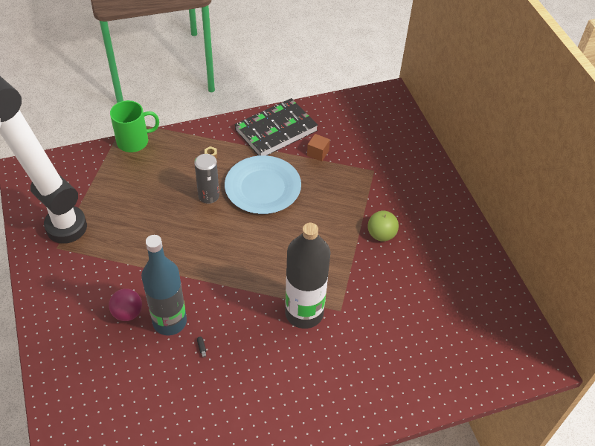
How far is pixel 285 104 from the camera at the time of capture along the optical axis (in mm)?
2092

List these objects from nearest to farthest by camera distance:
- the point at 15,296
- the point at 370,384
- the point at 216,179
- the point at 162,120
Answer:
the point at 370,384 → the point at 15,296 → the point at 216,179 → the point at 162,120

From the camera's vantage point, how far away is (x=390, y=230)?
70.65 inches

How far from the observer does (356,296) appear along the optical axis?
174.3 cm

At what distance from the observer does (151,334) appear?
1.668 metres

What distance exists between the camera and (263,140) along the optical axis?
2.005 m

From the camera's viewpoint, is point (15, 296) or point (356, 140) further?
point (356, 140)

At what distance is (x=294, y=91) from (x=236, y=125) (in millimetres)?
1211

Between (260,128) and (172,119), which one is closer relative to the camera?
(260,128)

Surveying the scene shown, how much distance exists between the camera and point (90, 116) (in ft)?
10.095

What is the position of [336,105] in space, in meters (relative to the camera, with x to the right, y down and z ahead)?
(0.110, -0.332, 2.129)

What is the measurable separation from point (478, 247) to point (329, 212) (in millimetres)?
375

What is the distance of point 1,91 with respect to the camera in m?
1.401

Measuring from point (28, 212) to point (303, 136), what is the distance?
73.4cm

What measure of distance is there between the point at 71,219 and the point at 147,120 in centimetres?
135.6

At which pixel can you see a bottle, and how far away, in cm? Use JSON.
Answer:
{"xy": [306, 278], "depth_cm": 152.7}

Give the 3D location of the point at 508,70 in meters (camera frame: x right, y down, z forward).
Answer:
(0.455, -0.328, 1.631)

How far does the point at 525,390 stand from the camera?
161.2cm
